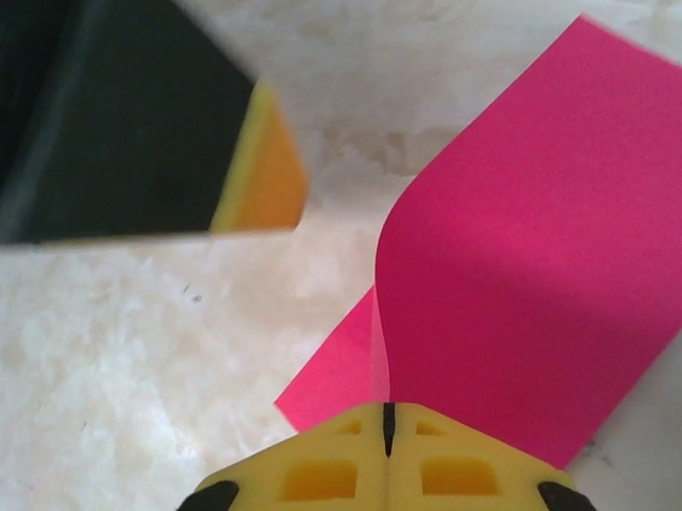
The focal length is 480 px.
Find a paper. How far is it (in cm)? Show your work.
Pixel: (552, 250)
Opposite edges: (449, 146), (678, 332)
Span in the image = √((678 − 449)² + (332 − 146)²) = 295 px
Physical span ≈ 10.9 cm
Distance from the camera = focal length × physical span / span in the image = 480 × 10.9 / 295 = 17.7 cm
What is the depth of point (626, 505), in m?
0.14
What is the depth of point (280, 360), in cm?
19.9
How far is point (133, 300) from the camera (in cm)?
24.6
